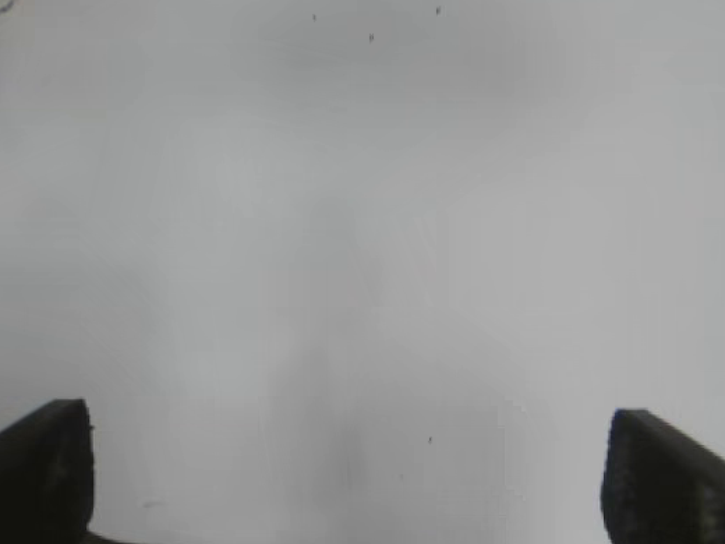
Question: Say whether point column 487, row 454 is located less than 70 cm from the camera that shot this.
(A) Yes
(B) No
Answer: (A)

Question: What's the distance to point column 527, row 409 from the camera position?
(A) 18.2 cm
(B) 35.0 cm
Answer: (B)

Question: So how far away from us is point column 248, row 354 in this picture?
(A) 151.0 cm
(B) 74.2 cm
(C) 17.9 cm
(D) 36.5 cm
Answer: (D)

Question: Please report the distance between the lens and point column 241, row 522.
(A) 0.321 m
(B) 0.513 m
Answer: (A)

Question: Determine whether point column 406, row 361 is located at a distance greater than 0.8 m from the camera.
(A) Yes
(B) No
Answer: (B)

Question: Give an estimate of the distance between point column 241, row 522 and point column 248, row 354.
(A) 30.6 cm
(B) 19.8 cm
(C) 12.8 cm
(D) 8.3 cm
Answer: (D)

